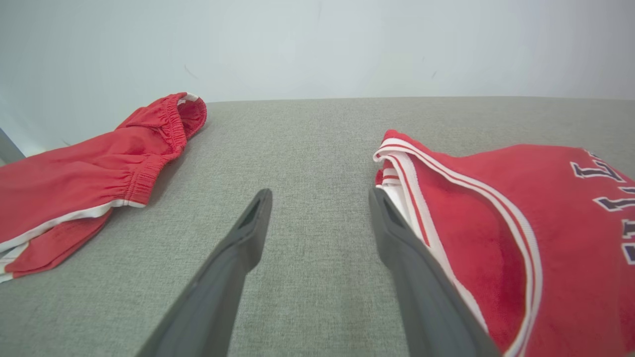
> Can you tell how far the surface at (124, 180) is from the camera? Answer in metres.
Roughly 0.204 m from the viewpoint.
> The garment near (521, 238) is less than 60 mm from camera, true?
No.
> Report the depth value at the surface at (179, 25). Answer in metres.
0.517 m, roughly.
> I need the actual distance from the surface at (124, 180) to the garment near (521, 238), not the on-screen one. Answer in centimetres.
Roughly 30.2 cm.
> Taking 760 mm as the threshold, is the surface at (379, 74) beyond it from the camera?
No.
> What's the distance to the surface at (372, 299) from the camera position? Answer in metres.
Depth: 0.156 m.
